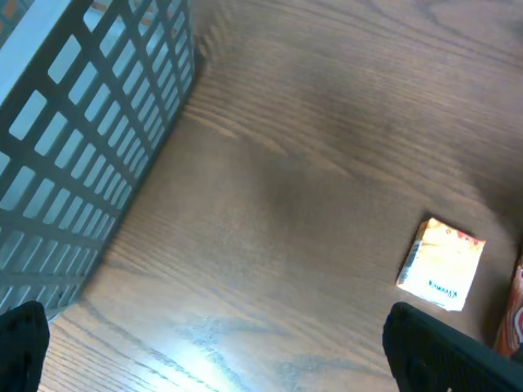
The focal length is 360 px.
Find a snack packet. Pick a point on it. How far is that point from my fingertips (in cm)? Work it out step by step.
Where the fingertips would meet: pixel (209, 321), depth: about 9.5 cm
Snack packet: pixel (436, 276), depth: about 32.8 cm
Forward = object depth - fingertip depth = 32.8 - 9.5 = 23.3 cm
Right of the fingertips: about 21.0 cm
Down from the fingertips: about 4.1 cm
Total distance = sqrt(forward^2 + right^2 + down^2) = sqrt(23.3^2 + 21.0^2 + 4.1^2) = 31.6 cm
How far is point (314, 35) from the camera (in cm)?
44.7
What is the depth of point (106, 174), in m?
0.29
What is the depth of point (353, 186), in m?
0.39
